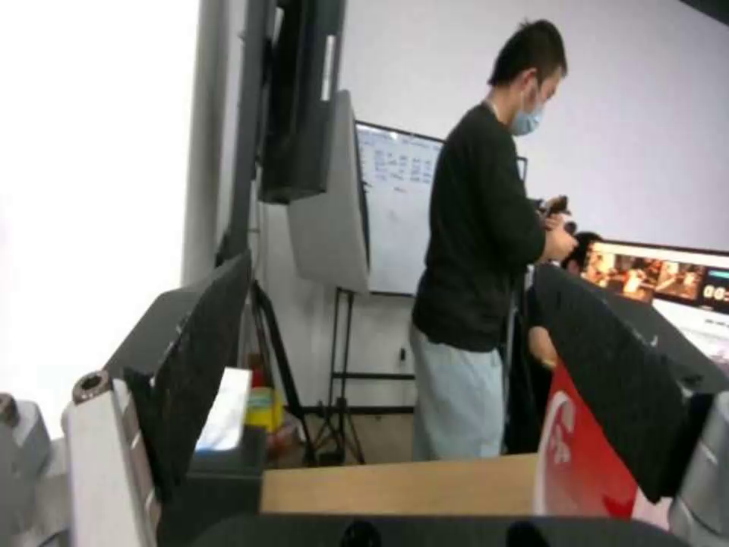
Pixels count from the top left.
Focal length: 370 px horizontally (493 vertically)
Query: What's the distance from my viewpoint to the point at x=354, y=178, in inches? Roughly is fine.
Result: The camera is 64 in from the point at x=354, y=178.
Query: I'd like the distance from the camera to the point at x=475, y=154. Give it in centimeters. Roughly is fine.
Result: Depth: 123 cm.
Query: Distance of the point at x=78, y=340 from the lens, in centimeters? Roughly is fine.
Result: 58 cm or so.
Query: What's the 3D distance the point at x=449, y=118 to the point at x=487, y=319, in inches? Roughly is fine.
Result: The distance is about 83 in.
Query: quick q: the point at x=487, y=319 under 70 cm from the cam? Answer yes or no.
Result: No.
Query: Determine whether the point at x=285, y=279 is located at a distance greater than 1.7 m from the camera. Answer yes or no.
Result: Yes.
